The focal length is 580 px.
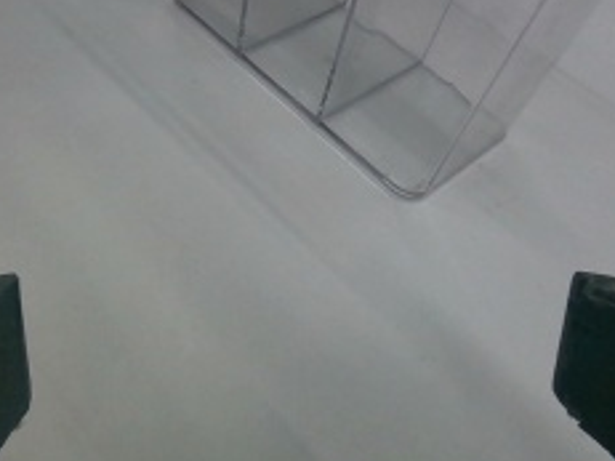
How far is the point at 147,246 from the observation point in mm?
159

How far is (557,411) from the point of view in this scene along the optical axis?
6.13 inches

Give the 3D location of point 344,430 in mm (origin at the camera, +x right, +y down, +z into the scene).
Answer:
(9, 49, 140)

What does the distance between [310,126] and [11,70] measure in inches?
4.05

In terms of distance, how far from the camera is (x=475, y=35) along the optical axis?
14.3cm

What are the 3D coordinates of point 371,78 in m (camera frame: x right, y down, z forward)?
(0.018, -0.043, 0.171)

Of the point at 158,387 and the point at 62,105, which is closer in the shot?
the point at 158,387

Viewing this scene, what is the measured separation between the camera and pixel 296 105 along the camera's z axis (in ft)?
0.66

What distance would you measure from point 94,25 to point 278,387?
15.1cm

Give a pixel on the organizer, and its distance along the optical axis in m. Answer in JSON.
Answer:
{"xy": [366, 62], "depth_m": 0.169}

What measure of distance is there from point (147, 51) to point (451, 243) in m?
0.12

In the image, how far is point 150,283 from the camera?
15.2 cm

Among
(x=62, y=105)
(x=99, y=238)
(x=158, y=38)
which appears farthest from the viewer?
(x=158, y=38)

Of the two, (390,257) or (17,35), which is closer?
(390,257)

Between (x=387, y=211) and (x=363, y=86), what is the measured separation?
0.125ft

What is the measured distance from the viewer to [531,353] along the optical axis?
0.541 feet

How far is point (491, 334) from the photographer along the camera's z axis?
0.17m

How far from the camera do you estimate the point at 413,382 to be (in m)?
0.15
